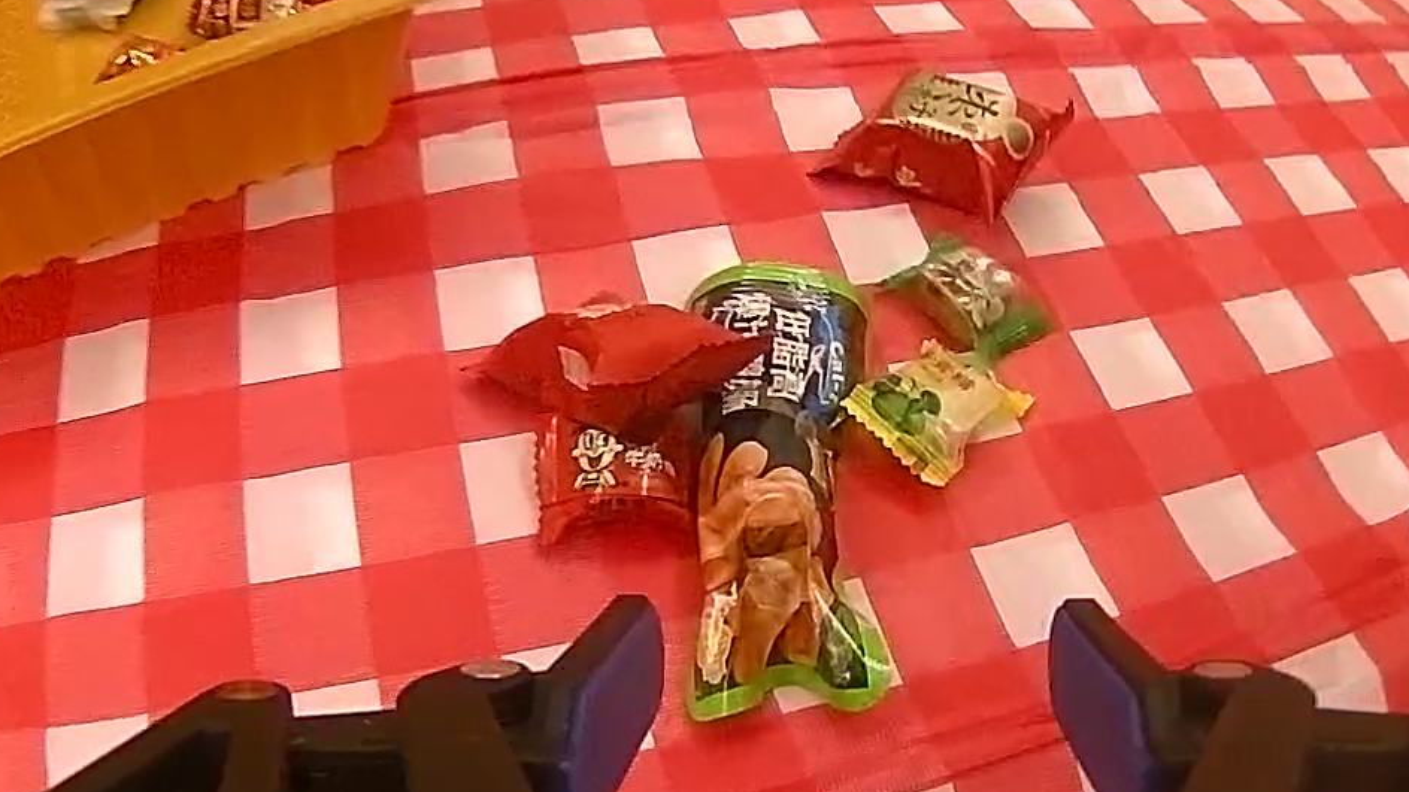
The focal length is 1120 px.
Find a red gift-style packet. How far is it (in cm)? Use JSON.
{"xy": [957, 142], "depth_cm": 31.7}
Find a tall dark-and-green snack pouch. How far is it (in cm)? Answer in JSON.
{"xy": [775, 619], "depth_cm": 22.8}
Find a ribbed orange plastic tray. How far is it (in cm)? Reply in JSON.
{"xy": [3, 161], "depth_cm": 22.1}
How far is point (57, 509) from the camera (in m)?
0.23
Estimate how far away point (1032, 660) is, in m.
0.25
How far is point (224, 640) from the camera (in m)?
0.22
